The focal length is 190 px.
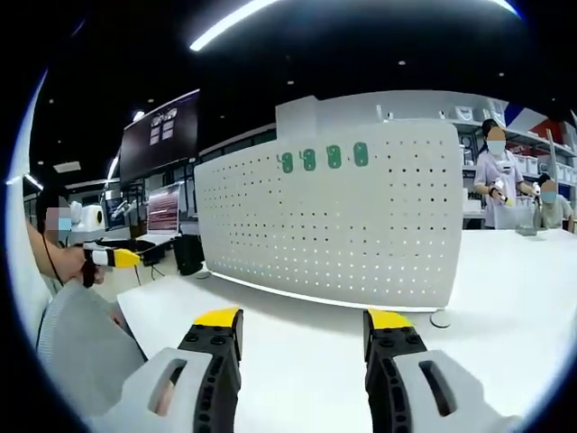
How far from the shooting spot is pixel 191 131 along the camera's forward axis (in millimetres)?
636

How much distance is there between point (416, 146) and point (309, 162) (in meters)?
0.210

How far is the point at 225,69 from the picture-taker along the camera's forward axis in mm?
1803

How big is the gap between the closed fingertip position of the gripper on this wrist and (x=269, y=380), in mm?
196

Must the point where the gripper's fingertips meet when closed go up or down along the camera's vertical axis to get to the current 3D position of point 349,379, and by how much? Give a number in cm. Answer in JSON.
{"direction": "down", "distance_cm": 16.5}

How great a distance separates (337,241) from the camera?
1.224 ft

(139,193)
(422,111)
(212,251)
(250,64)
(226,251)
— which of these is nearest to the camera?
(226,251)

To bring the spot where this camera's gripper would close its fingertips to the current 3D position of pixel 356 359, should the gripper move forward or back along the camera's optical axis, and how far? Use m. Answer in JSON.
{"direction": "forward", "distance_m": 0.104}

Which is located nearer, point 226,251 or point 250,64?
point 226,251

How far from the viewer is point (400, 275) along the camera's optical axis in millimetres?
324

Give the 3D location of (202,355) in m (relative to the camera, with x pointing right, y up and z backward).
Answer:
(-0.037, -0.051, -0.053)

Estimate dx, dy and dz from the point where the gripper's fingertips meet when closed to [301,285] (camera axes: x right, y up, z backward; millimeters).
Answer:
(-7, -93, -305)

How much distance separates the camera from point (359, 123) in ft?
8.293

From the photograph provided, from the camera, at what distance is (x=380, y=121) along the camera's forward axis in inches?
73.08

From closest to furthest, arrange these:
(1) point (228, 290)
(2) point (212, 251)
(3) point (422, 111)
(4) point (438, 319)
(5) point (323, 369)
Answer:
(5) point (323, 369), (4) point (438, 319), (1) point (228, 290), (2) point (212, 251), (3) point (422, 111)

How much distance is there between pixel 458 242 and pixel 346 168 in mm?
259

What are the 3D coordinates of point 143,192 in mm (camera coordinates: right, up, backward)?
(-3313, 631, -3025)

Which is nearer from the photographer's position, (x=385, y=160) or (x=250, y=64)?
(x=385, y=160)

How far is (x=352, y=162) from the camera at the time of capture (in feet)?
1.090

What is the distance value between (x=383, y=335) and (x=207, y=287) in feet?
1.818

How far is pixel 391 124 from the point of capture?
283mm

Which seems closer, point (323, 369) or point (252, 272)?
point (323, 369)

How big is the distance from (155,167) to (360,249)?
35.49 inches

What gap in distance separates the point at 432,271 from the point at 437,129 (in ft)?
0.871

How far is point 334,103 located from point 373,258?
3079 mm

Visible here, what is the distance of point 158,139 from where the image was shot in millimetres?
650

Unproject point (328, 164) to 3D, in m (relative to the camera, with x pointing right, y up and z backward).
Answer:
(0.056, 0.111, -0.353)
